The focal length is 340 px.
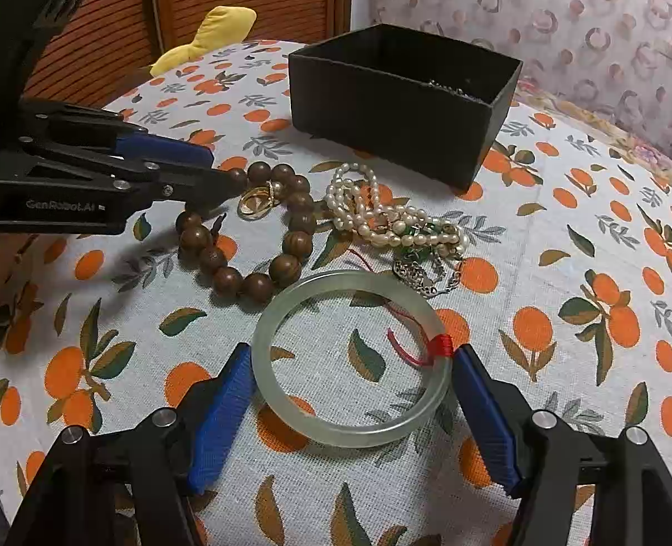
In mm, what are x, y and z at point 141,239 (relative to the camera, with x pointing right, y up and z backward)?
(-107, 18, -167)

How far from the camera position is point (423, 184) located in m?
0.190

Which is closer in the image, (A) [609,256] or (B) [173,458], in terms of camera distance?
(B) [173,458]

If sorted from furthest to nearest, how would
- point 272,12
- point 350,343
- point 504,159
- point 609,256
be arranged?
point 272,12
point 504,159
point 609,256
point 350,343

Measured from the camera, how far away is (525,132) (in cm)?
23.5

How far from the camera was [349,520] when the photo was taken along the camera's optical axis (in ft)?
0.300

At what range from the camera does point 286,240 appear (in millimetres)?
149

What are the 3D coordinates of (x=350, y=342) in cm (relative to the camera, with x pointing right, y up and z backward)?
(0.5, -2.7, -13.2)

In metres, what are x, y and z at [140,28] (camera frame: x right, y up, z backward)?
(-0.503, 0.602, -0.590)

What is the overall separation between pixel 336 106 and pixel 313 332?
0.137 meters

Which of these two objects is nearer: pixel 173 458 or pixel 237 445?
pixel 173 458

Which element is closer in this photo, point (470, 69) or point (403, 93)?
point (403, 93)

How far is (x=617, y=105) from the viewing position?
4.101 feet

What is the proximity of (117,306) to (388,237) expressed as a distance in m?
0.133

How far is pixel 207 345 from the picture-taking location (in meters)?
0.131

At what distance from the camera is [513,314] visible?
13.7 centimetres

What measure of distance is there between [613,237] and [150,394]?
0.264 m

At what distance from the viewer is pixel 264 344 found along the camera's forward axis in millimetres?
122

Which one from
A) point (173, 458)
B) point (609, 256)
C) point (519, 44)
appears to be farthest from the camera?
point (519, 44)

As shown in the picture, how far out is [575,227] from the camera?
17.0 cm

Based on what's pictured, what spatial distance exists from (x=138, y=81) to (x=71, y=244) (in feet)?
1.458

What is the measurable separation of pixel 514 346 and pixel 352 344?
0.068 metres

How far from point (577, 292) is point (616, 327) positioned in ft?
0.095
